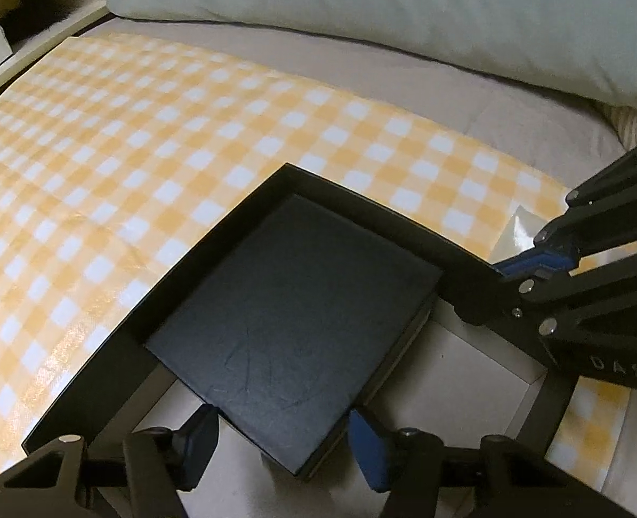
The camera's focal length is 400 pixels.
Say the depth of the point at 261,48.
That's 17 inches.
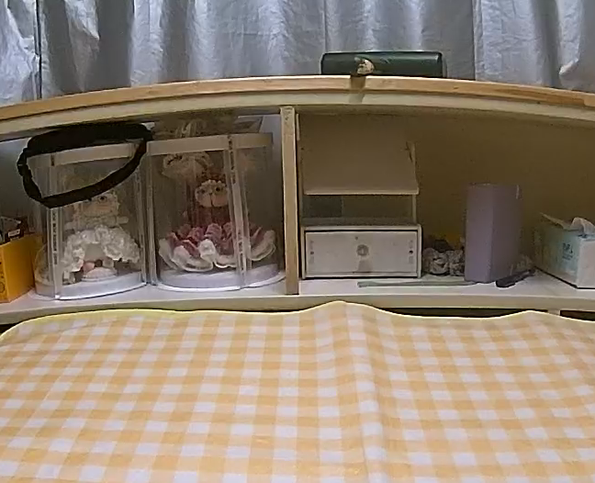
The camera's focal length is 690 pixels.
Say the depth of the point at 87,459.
That's 21 inches.
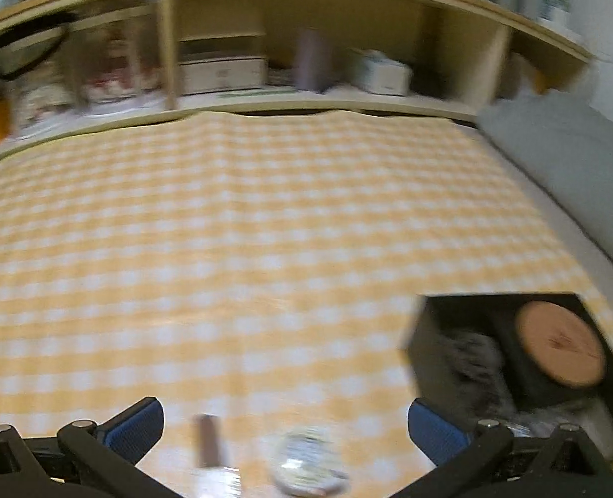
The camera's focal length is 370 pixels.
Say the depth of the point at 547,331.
That's 11 inches.
